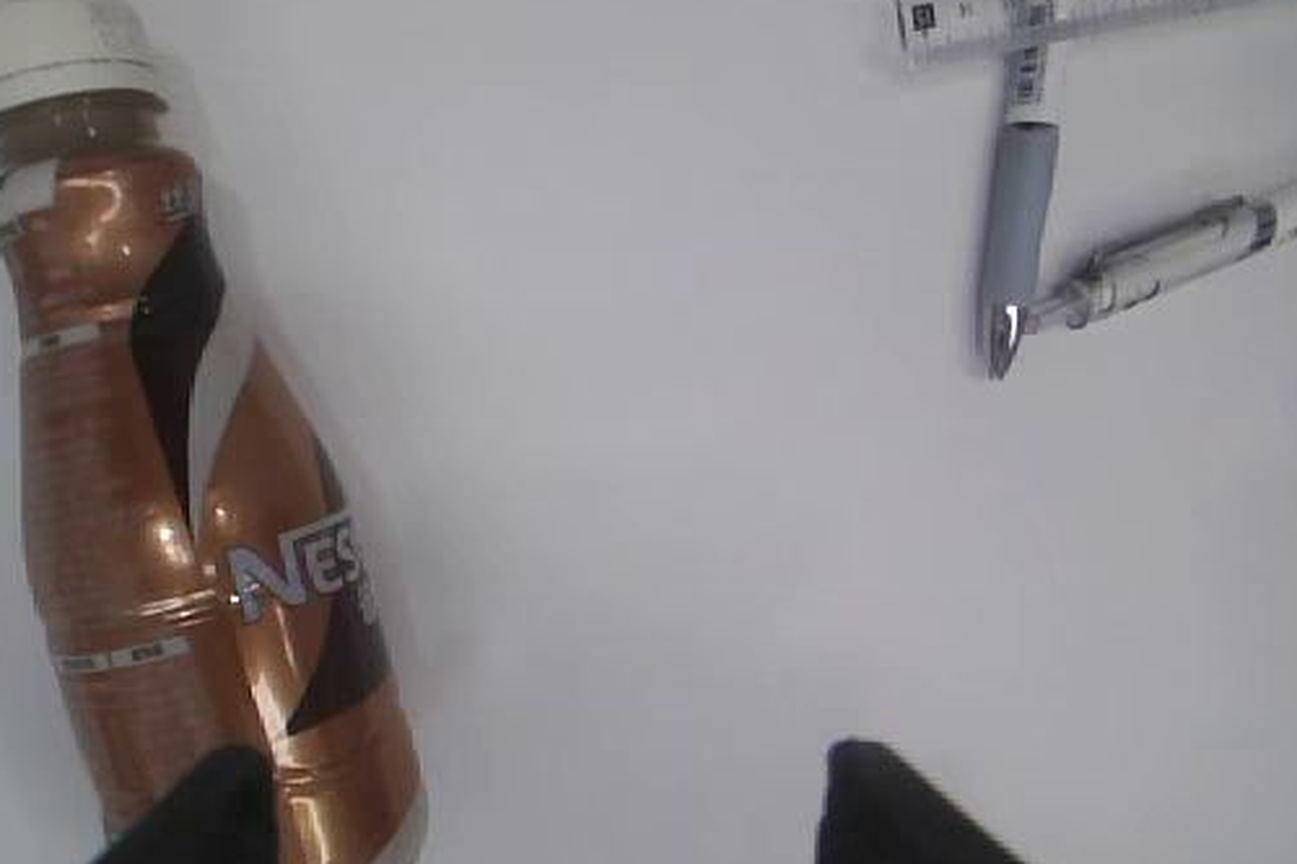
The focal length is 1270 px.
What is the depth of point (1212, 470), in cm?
30.9
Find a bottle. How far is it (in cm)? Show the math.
Pixel: (201, 582)
Endpoints: (23, 505), (307, 422)
Size in the image = √((307 − 23)² + (505 − 422)²) = 296 px
Real size ≈ 4.9 cm
Distance from the camera = focal length × real size ÷ size in the image = 1270 × 4.9 ÷ 296 = 21.0 cm
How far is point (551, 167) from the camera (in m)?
0.268
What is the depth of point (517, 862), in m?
0.286
